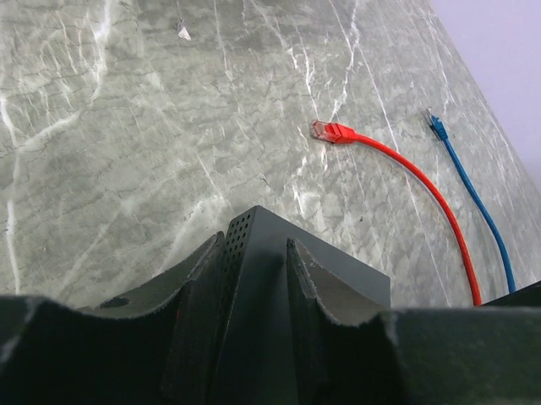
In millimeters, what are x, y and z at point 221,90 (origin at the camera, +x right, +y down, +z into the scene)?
(-30, -71, 205)

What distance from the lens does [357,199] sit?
0.250m

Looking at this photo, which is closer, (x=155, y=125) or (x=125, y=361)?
(x=125, y=361)

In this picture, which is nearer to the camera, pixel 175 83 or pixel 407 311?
pixel 407 311

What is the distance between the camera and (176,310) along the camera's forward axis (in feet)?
0.226

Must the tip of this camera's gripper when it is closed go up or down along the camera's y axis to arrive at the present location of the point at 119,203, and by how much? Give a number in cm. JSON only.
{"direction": "up", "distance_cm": 1.8}

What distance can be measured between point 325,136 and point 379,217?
7.6 cm

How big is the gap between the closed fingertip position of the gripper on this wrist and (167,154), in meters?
0.065

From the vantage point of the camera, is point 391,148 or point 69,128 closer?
point 69,128

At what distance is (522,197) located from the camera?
51.8cm

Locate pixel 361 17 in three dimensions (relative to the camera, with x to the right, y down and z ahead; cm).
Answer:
(10.8, -22.1, 38.5)

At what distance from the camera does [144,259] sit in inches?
5.57

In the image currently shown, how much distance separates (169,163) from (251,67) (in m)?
0.106

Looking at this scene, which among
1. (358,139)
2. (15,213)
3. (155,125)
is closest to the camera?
(15,213)

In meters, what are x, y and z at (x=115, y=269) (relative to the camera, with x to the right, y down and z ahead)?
(-0.062, 0.026, 0.133)

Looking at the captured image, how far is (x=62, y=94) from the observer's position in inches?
5.75

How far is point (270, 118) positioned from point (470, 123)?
0.409 metres

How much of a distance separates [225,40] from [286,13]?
0.312 ft

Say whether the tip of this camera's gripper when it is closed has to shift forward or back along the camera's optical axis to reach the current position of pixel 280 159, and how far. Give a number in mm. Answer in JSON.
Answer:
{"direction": "forward", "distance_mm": 65}

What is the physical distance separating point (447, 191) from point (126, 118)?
12.89 inches

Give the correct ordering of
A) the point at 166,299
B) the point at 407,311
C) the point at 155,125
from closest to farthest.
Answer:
the point at 407,311
the point at 166,299
the point at 155,125

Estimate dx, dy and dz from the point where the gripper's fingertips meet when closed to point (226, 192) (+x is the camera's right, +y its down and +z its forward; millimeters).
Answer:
(-17, -24, 31)

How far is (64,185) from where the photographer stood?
0.437 ft

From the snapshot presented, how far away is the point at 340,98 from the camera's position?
0.946ft

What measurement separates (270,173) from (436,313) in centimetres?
17.5

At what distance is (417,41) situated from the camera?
1.580ft

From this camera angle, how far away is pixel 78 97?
150mm
